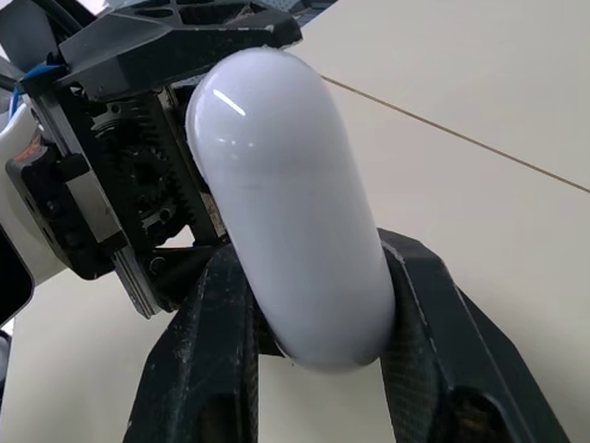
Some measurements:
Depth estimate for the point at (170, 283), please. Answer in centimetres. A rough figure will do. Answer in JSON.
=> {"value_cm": 14}
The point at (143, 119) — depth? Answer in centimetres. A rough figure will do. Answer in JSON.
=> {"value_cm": 14}
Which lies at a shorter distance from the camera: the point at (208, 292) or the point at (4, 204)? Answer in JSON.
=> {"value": "point at (208, 292)"}
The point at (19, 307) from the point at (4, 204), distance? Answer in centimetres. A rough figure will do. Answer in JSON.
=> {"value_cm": 3}
